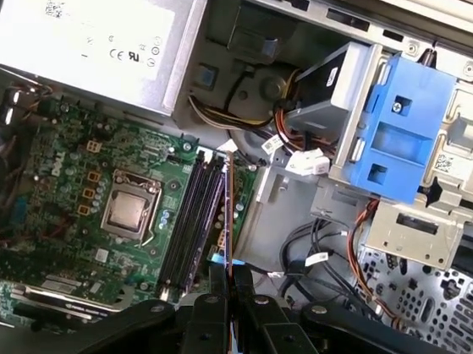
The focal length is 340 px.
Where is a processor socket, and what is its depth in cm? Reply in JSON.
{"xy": [129, 213], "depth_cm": 34.9}
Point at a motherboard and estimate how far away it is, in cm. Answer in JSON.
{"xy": [114, 228], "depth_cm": 34.9}
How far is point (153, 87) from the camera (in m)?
0.205
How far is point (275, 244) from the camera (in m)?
0.380
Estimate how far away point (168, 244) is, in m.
0.352
